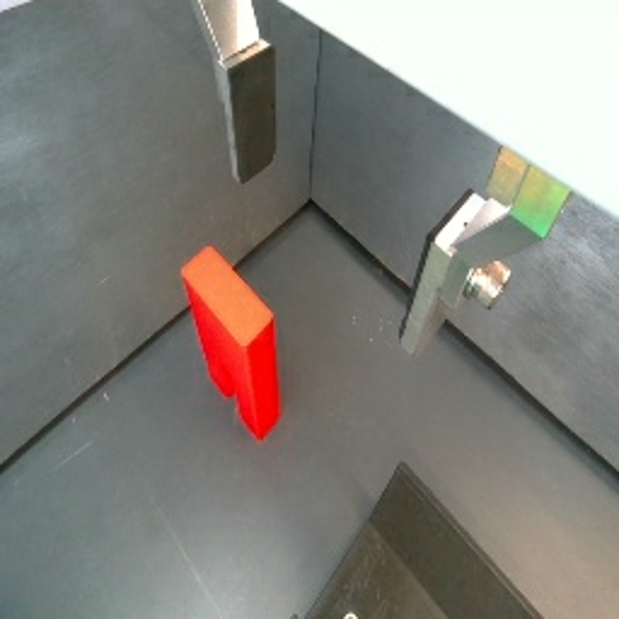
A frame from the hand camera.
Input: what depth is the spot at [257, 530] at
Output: Roughly 26.5cm.
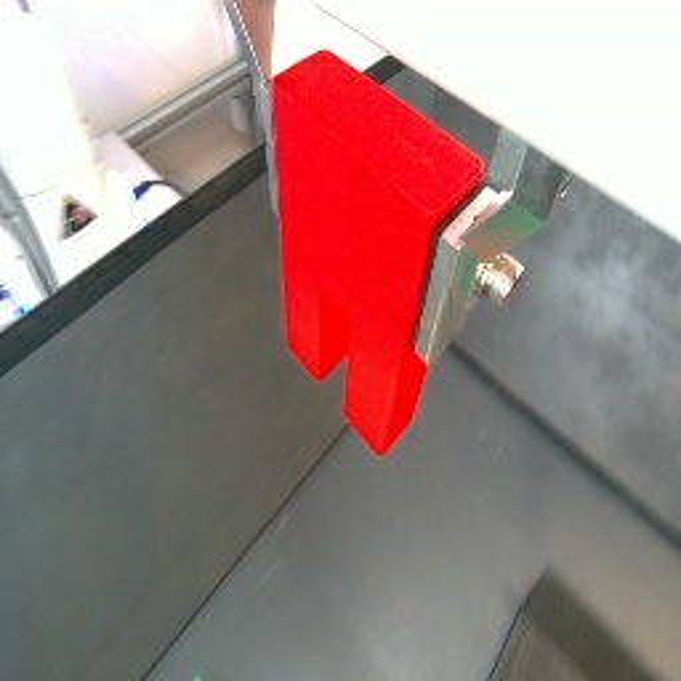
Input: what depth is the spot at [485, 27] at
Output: Roughly 6.9cm.
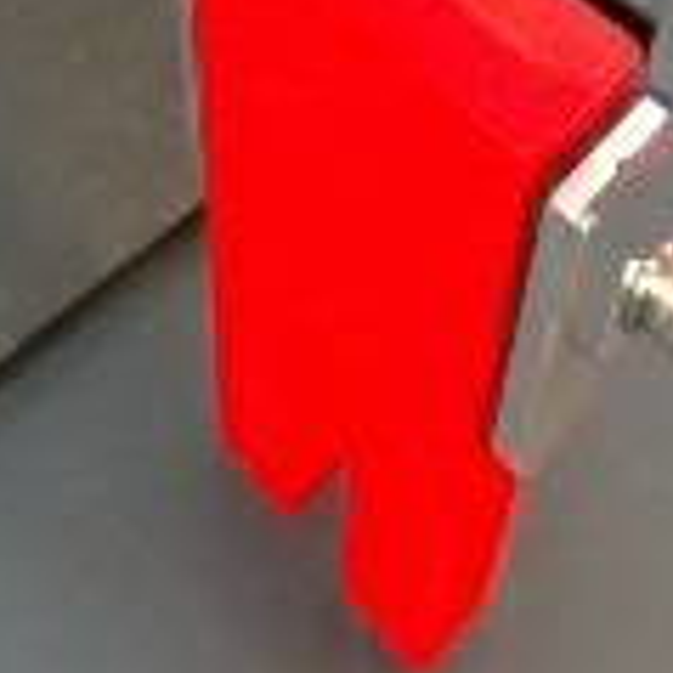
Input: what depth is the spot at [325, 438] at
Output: Roughly 17.0cm.
